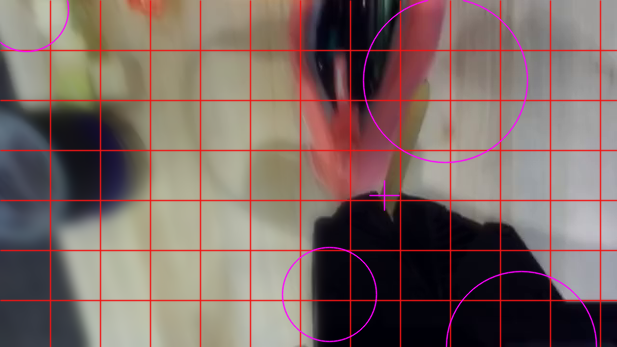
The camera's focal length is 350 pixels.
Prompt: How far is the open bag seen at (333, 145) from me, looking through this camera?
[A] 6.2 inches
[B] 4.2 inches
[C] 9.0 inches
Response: [C]

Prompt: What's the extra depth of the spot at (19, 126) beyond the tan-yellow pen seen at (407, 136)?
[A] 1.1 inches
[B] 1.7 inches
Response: [B]

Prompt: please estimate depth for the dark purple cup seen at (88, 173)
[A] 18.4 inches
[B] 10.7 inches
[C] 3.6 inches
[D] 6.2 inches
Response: [B]

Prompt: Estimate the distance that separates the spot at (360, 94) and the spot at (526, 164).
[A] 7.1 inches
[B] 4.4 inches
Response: [A]

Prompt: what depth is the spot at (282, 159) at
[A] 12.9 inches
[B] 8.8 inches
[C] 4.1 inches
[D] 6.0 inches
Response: [A]

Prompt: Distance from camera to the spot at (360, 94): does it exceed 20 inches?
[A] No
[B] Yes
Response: [A]

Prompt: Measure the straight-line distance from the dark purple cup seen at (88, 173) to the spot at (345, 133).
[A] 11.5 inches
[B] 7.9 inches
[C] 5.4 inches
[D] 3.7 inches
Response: [B]

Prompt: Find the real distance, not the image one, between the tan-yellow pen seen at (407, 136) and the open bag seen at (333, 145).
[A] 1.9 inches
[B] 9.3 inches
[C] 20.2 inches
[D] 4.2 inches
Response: [A]

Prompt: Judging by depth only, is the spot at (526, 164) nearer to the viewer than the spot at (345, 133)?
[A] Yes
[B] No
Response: [B]

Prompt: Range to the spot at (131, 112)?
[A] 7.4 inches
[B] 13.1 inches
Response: [B]

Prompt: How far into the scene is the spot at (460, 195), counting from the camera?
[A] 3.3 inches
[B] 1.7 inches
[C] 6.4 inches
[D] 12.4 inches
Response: [D]

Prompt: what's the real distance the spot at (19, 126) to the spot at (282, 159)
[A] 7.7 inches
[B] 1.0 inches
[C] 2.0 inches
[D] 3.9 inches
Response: [A]

